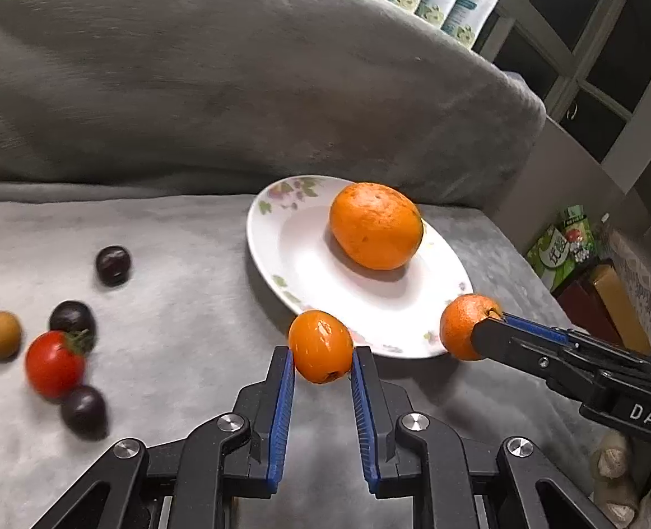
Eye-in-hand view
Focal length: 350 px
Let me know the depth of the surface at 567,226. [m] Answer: 0.650 meters
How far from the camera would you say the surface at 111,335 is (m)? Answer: 0.158 meters
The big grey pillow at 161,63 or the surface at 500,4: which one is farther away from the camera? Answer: the surface at 500,4
